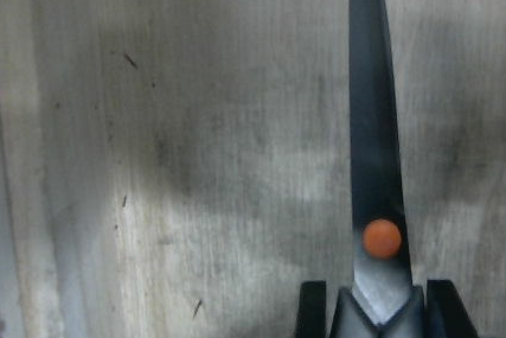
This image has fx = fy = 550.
Query: You're looking through the wrist camera. How would you move to aim straight at the blade near column 375, row 122?
Result: left: 2 millimetres / up: 57 millimetres
